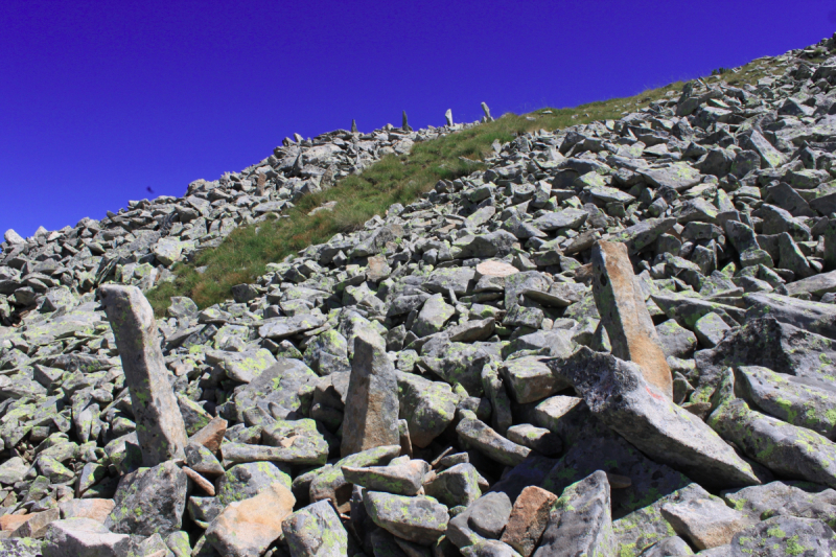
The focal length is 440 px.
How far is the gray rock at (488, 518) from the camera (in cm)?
293.9
